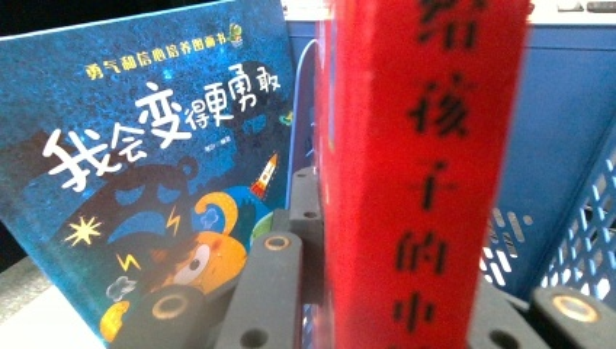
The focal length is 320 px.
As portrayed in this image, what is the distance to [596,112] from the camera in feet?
0.639

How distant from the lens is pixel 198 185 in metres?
0.228

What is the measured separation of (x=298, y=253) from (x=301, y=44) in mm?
232

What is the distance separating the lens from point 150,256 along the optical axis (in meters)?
0.211

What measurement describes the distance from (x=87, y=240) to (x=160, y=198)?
46mm

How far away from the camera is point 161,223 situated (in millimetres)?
213

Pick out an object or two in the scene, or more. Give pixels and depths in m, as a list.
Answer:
- upright red book (424, 167): 0.038 m

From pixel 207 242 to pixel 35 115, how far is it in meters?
0.133

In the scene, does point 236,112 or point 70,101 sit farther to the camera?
point 236,112

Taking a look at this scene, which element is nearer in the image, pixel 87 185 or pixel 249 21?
pixel 87 185

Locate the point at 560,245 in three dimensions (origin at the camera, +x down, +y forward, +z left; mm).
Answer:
(50, 220, -177)

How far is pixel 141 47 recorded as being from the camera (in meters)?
0.185

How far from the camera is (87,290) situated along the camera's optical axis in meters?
0.186

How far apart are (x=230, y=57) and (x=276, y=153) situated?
88mm

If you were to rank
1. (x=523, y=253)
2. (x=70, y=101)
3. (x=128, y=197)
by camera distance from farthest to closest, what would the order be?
(x=523, y=253)
(x=128, y=197)
(x=70, y=101)

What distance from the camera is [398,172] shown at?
3.9cm

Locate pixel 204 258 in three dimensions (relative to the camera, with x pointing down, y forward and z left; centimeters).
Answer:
(6.5, 24.4, 8.0)

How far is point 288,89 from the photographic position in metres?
0.275
